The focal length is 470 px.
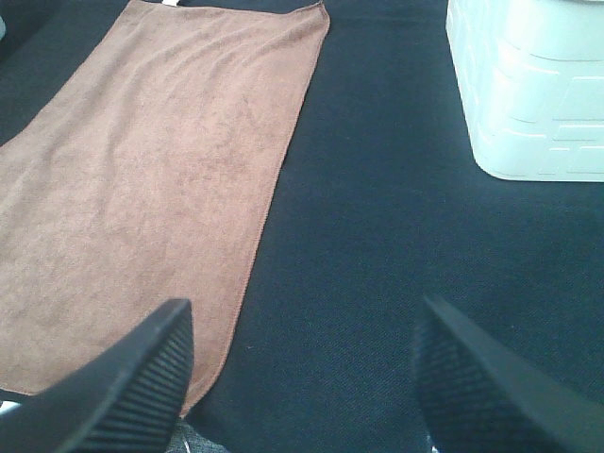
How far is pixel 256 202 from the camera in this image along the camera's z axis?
454 mm

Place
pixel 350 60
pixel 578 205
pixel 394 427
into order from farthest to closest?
pixel 350 60, pixel 578 205, pixel 394 427

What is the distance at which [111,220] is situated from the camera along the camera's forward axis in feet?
1.474

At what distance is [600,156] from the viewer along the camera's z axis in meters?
0.415

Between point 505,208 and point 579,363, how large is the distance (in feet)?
0.478

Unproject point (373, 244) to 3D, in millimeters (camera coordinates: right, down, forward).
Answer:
(63, 30, 416)

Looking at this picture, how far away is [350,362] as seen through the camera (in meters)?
0.351

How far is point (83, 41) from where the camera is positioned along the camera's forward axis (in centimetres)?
65.3

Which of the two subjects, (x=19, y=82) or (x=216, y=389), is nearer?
(x=216, y=389)

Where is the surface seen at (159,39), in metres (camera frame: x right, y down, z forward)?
(-0.195, -0.235, 0.653)

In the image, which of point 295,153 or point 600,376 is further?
point 295,153

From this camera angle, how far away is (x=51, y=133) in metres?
0.534

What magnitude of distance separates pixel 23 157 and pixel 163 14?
30.8 centimetres

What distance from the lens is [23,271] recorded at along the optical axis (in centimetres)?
41.8

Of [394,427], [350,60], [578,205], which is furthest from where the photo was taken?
[350,60]

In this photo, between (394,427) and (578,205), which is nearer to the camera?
(394,427)

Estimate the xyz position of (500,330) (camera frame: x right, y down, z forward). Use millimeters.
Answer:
(150, 91, 360)

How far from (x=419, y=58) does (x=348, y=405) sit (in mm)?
429

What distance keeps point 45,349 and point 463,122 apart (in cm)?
44.7

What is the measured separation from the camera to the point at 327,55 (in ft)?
1.985

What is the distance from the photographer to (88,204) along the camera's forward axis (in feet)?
1.521

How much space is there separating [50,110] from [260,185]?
0.286 m
